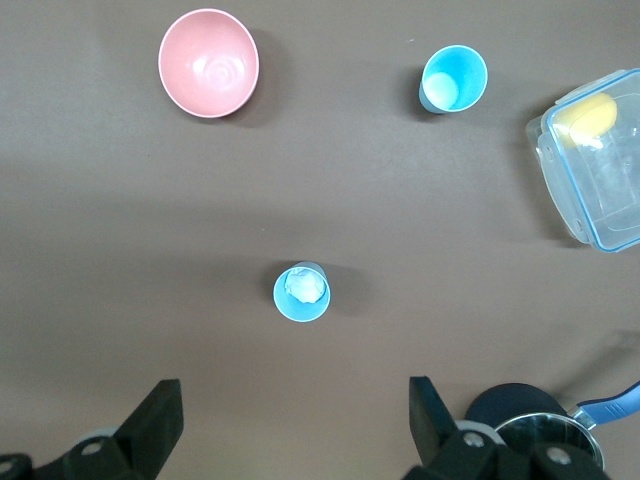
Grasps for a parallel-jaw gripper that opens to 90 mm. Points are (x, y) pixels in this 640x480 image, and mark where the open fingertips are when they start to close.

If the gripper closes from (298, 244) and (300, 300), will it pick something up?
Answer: No

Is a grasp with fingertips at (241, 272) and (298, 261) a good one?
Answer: No

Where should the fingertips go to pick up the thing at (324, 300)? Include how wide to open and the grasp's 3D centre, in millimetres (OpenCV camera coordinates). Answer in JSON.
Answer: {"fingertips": [[277, 273], [333, 295]], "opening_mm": 90, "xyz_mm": [-25, 65, 578]}

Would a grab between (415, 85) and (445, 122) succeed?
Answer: Yes

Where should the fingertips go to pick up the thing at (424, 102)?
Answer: [[422, 111], [437, 97]]

